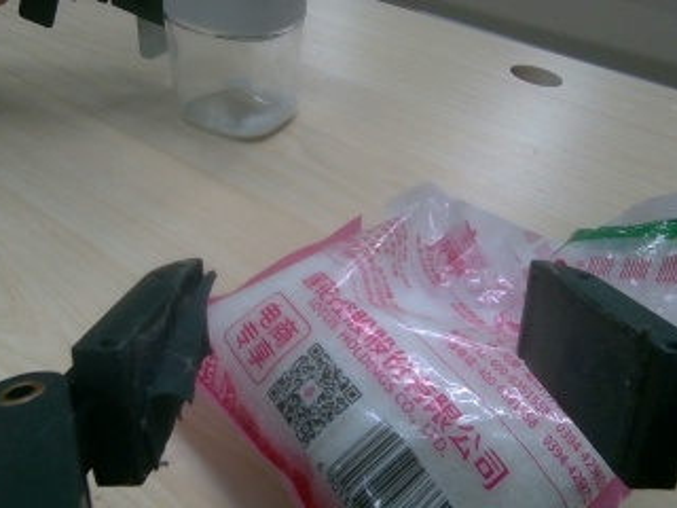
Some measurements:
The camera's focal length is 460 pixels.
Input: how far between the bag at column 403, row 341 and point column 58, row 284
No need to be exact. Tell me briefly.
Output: About 16 cm, straight-line.
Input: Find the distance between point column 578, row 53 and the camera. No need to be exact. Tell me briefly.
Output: Its depth is about 164 cm.
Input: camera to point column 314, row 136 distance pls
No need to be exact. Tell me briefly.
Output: 32 cm.
